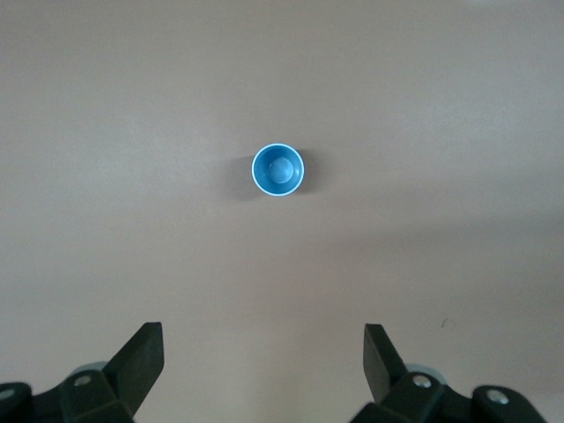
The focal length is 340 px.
### How far off is the spot at 227,233 from whoever took this picture? (in millimetres) Just the number.
628

### From the viewpoint of this shot, is the spot at 429,334 under 400 mm away? Reply YES or NO.
NO.

### Please estimate how far the spot at 429,334 lies from the spot at 501,285. (in millimetres) Just the number.
165

### Estimate depth: the spot at 66,271. (in millimetres) Just the number.
634

### Report the point-to-point distance between the spot at 161,98 and the spot at 451,55. (in millimetres) Just the number.
513

### What's the depth of the spot at 161,98 in this frame? (in millimetres) Just the number.
596

### What distance separates the spot at 501,285 from the camera? (in millimetres) Just the number.
644

